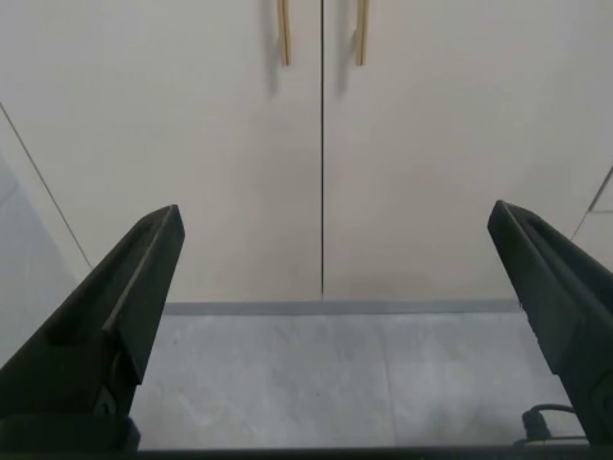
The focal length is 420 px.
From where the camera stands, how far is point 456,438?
68.4 cm

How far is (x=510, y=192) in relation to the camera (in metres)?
0.59

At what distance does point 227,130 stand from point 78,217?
28.2 centimetres

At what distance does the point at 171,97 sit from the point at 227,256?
0.27m

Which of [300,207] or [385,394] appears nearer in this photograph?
[300,207]

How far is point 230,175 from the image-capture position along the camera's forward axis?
1.875 feet

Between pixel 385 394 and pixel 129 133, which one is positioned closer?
pixel 129 133

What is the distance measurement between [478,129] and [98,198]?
0.53 meters

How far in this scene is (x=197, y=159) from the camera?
0.55 m

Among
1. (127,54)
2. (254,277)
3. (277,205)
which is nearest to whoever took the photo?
(127,54)

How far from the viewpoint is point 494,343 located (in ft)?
2.63

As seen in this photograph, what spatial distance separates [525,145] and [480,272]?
0.820 ft

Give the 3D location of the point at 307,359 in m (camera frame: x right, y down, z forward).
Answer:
(-0.001, 0.247, 0.788)

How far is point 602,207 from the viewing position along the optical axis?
1.979 feet

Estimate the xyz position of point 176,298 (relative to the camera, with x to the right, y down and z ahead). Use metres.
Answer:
(-0.237, 0.124, 0.750)

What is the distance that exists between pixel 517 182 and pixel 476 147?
0.09 m

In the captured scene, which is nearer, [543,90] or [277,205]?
[543,90]

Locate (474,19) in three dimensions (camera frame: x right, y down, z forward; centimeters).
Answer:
(17.7, -22.2, 43.6)

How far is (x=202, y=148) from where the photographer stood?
0.54 m

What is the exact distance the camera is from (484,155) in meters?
0.55

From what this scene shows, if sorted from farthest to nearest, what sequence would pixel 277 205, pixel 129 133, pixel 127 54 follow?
pixel 277 205
pixel 129 133
pixel 127 54

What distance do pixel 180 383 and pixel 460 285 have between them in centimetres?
53.6

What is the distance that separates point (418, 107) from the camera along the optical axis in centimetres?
50.4
